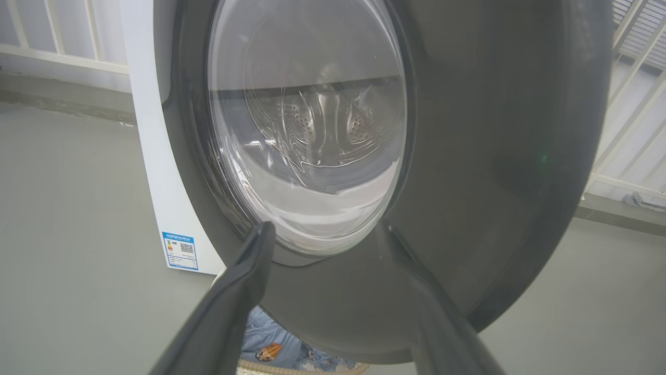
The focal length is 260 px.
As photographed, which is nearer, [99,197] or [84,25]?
[99,197]

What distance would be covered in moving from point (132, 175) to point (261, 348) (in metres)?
0.751

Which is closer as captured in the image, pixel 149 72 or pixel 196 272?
pixel 149 72

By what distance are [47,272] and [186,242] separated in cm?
31.4

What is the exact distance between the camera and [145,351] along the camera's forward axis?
44.8 cm

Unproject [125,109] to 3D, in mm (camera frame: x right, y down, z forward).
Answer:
(-917, -319, 1110)

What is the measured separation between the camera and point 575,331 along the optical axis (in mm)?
671

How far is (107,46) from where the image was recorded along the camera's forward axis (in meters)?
1.007

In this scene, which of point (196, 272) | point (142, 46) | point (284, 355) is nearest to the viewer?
point (142, 46)

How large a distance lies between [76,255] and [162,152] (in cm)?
39.8

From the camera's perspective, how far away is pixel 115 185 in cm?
78.9

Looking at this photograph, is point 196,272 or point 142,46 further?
point 196,272

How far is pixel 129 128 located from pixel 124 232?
2.268ft

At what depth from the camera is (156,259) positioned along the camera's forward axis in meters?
0.608

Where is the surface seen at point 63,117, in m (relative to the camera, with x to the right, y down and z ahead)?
(-1.176, -0.278, 1.069)

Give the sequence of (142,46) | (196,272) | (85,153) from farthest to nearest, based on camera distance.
(85,153), (196,272), (142,46)

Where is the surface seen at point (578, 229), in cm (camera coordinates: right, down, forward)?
(109.6, 21.4, 109.8)

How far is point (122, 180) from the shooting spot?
81.7 cm

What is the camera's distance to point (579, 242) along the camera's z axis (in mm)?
1034

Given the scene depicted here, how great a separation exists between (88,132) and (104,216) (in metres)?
0.592

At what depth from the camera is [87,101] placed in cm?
107.2

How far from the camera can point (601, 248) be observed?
3.340ft

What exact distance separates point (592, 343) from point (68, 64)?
2155mm
